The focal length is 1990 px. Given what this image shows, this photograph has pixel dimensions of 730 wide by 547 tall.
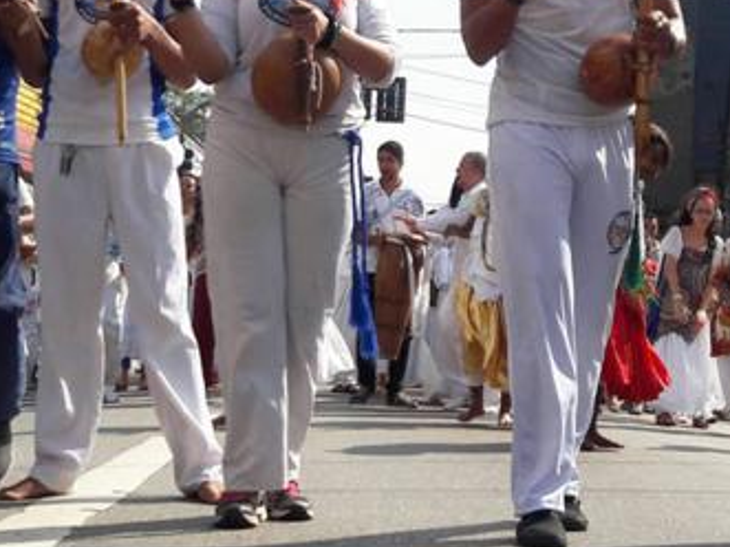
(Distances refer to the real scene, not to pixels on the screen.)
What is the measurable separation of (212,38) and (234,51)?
0.42 ft

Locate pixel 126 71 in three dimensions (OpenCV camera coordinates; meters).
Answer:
(-0.72, -0.61, 6.01)

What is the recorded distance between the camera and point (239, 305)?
5.87 meters

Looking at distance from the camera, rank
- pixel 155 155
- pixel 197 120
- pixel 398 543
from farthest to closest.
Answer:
pixel 197 120 > pixel 155 155 > pixel 398 543

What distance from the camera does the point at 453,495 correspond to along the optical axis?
273 inches

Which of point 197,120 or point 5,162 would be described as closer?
point 5,162

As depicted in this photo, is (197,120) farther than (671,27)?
Yes

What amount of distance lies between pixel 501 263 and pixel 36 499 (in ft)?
5.45

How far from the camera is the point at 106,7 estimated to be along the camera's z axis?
19.3 ft

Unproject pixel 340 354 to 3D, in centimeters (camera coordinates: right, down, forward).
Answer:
(-7, 25, 612)

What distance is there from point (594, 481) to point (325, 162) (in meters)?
2.49

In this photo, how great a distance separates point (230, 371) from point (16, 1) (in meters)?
1.29

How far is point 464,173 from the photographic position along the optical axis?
14.3 metres

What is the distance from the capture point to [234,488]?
5.74 m

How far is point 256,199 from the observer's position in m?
5.89

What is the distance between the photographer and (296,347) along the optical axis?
19.8ft

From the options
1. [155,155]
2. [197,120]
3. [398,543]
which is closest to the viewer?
[398,543]

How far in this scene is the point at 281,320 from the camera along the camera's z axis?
5914 mm

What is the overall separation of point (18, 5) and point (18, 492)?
4.92 ft

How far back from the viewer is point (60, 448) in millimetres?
6297

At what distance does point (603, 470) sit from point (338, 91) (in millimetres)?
3361

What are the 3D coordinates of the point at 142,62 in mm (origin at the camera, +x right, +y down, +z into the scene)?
(-686, -648, 6103)
